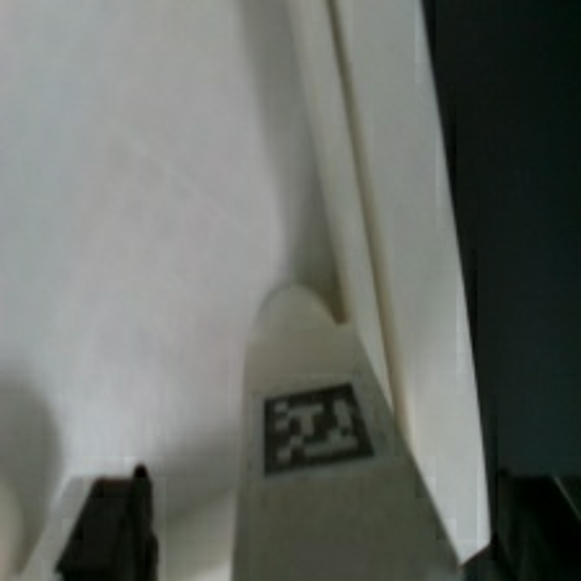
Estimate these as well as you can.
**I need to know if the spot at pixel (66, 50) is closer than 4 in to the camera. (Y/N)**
N

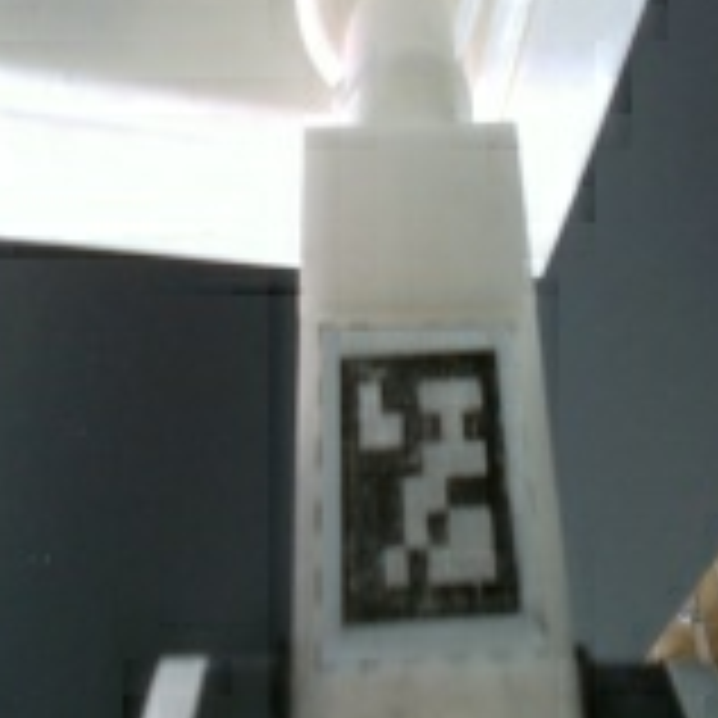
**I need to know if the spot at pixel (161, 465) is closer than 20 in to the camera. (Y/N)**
Y

